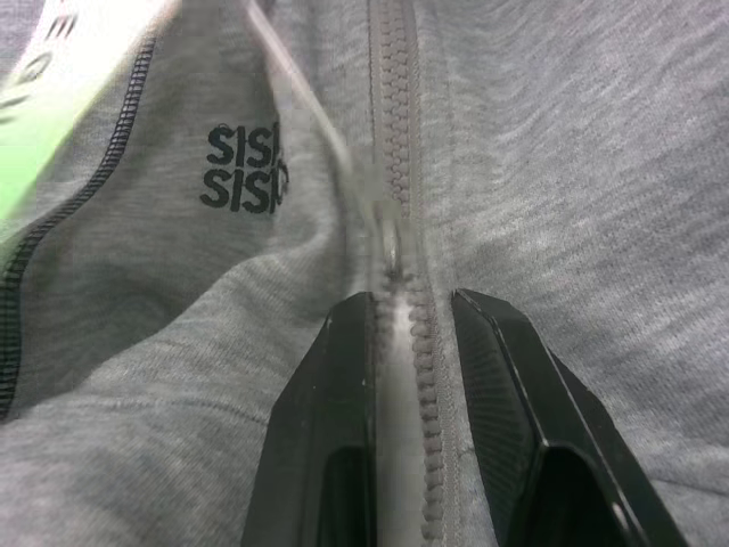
The segment joining the point at <464, 311> and the slider at <393, 246> has a length of 2.8 centimeters.
Taking depth into account, the chest logo at <246, 169> and the zip at <398, 148> are 4.2 centimeters apart.
The range from the camera to the point at <230, 452> is 7.1 centimeters.
